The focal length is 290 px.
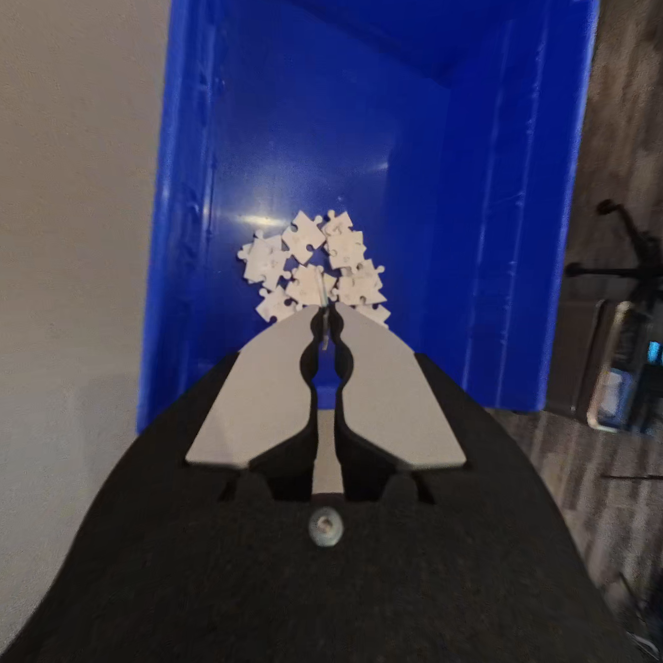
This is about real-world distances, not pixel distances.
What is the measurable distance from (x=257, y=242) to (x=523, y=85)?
0.693 ft

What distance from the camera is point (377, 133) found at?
22.8 cm

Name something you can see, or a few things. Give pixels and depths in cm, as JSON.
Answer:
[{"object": "blue bin", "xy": [486, 208], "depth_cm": 21.4}]

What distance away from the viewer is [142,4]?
0.537 feet

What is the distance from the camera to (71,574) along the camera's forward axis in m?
0.047

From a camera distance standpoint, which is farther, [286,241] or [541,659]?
[286,241]

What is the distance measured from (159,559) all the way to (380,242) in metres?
0.232

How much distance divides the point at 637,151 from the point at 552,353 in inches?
55.97

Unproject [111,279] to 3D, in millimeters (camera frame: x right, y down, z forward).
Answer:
(-133, -32, 172)

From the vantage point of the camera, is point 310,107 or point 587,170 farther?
point 587,170

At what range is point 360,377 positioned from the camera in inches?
3.38

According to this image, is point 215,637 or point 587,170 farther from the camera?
point 587,170

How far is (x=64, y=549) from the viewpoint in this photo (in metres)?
0.176

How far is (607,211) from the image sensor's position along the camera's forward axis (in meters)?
1.434

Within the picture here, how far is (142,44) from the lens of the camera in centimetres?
16.6

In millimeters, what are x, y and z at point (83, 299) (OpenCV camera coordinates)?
(-146, -20, 168)

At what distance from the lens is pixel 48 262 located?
160 mm

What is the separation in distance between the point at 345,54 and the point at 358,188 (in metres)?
0.096
